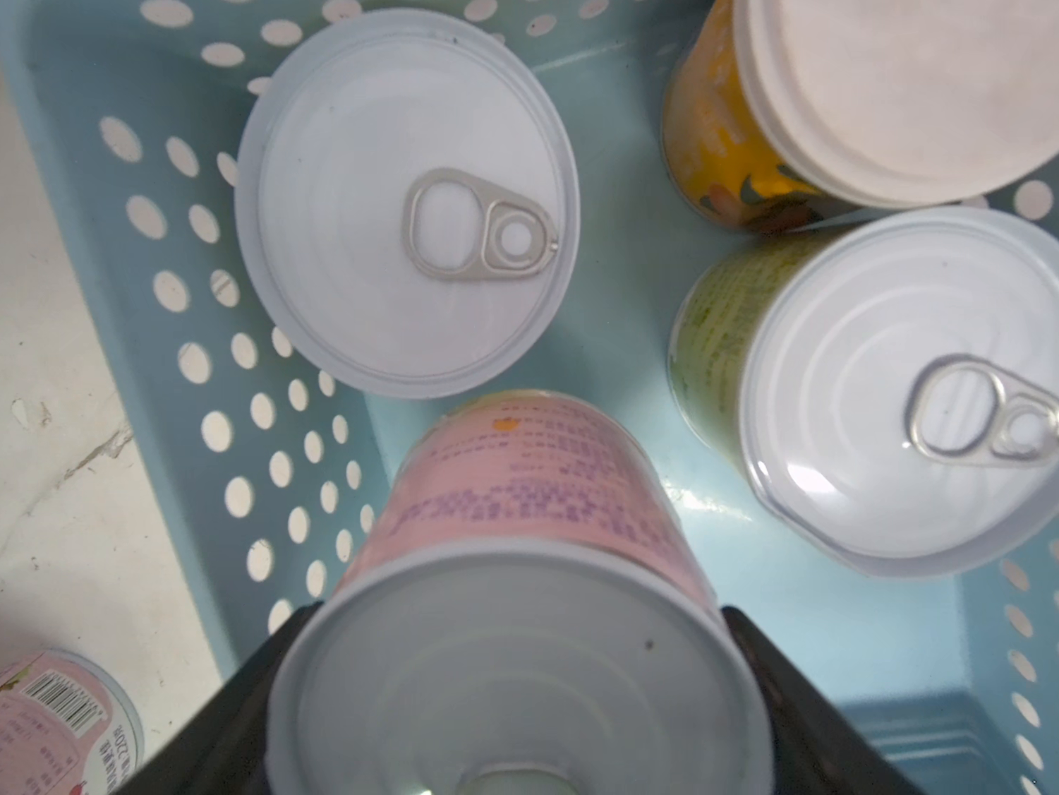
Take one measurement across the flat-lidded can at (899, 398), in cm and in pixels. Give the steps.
Real size ≈ 7.6 cm
Opposite edges: (866, 225), (933, 574)
Apparent size = √((933 − 866)² + (574 − 225)²) = 355 px
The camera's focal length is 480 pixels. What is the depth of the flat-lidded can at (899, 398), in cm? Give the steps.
Depth = focal length × real size / apparent size = 480 × 7.6 / 355 = 10.3 cm
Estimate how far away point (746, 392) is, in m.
0.10
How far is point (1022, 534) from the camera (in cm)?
10.4
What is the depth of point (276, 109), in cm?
9.9
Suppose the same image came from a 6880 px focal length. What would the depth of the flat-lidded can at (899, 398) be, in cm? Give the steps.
Depth = focal length × real size / apparent size = 6880 × 7.6 / 355 = 147.3 cm
